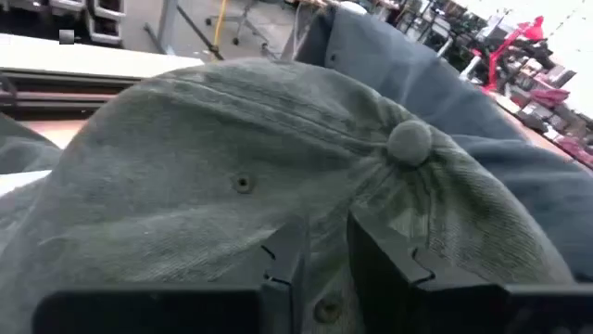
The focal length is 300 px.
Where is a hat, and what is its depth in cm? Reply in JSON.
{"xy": [242, 147], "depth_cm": 11.3}
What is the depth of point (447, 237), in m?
0.094
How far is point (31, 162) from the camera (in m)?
0.278
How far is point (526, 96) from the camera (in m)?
2.227
